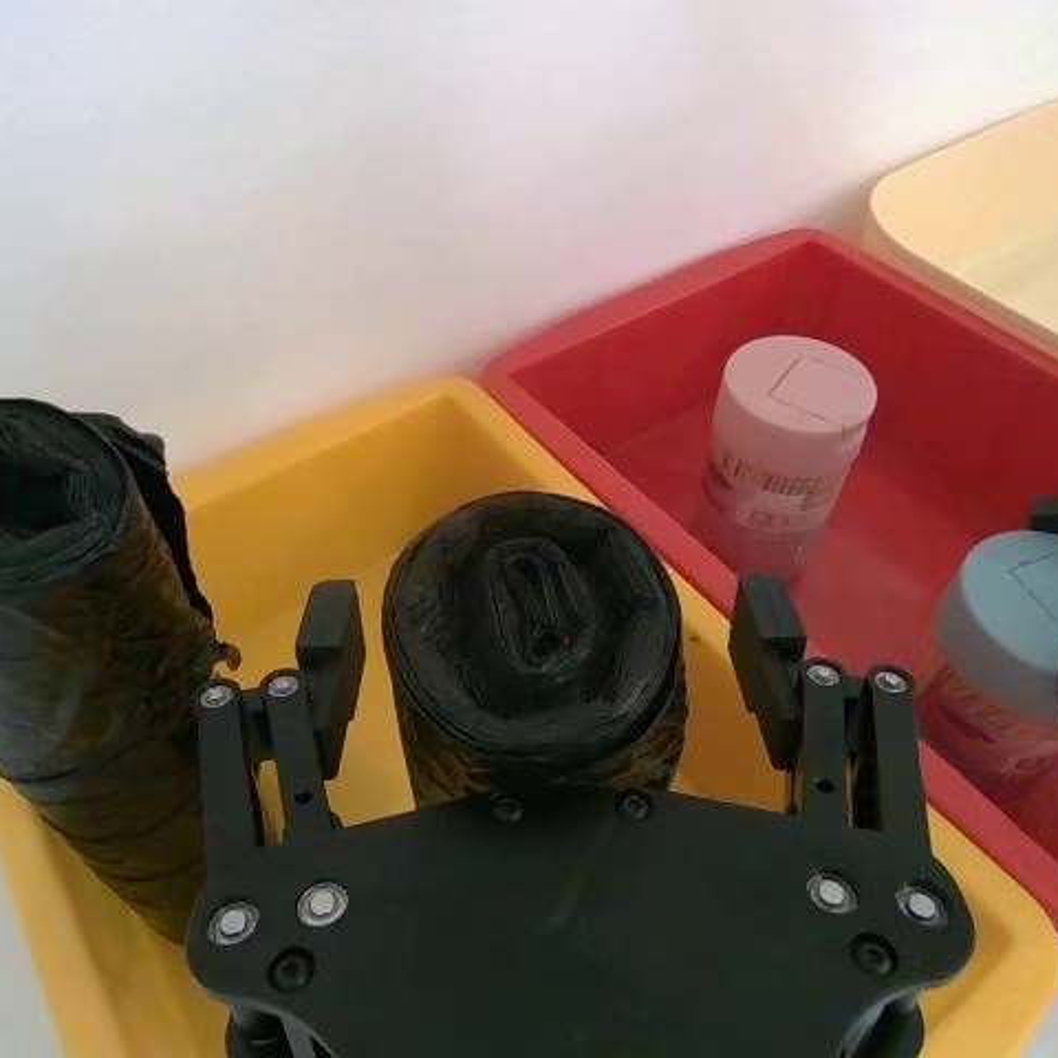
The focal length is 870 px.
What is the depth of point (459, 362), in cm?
31.5
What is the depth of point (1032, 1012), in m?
0.170
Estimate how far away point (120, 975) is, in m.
0.191
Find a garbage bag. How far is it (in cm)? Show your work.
Pixel: (530, 664)
Edges: (386, 656), (681, 632)
Apparent size = √((681 − 386)² + (656 − 632)²) = 296 px
Physical size ≈ 4.8 cm
Depth = focal length × physical size ÷ apparent size = 870 × 4.8 ÷ 296 = 14.1 cm
